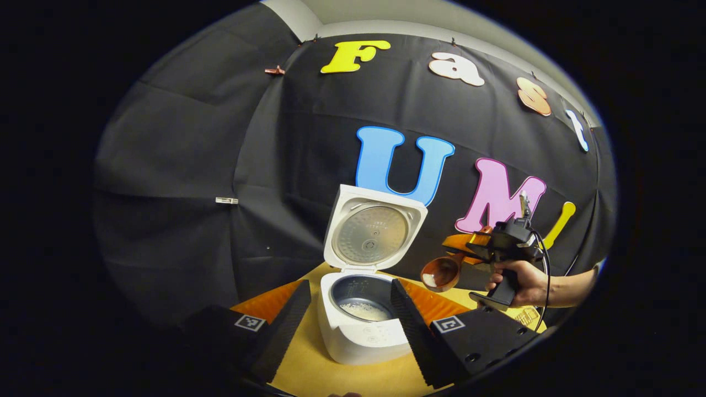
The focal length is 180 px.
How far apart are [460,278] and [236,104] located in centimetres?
124.5

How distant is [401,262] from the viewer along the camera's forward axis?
66.3 cm

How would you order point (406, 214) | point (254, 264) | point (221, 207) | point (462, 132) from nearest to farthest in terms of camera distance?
point (406, 214) → point (462, 132) → point (221, 207) → point (254, 264)

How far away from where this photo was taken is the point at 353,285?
17.67 inches

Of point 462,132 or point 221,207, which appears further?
point 221,207

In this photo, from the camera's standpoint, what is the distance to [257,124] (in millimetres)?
597

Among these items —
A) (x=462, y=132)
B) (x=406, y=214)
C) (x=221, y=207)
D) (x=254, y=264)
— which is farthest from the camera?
(x=254, y=264)

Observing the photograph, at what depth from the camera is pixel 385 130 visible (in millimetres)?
556

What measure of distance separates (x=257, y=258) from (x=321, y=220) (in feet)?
1.239

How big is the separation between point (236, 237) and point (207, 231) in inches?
5.69

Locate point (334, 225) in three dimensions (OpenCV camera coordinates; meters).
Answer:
(-0.039, 0.059, 0.386)

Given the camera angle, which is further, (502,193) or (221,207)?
(221,207)

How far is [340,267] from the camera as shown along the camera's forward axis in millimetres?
447

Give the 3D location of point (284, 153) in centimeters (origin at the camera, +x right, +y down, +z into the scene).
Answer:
(-28.5, -23.4, 67.7)

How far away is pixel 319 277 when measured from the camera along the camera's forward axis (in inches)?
24.35

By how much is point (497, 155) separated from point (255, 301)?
73.9cm

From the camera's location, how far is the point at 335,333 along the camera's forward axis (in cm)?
21.4

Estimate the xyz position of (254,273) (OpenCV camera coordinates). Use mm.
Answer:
(-463, 381, 682)

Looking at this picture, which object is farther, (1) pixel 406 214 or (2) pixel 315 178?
(2) pixel 315 178

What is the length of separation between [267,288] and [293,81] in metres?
1.158

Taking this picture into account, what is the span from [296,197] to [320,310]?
20.15 inches

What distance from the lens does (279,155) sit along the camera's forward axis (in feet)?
2.224

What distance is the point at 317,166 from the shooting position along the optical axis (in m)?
0.656
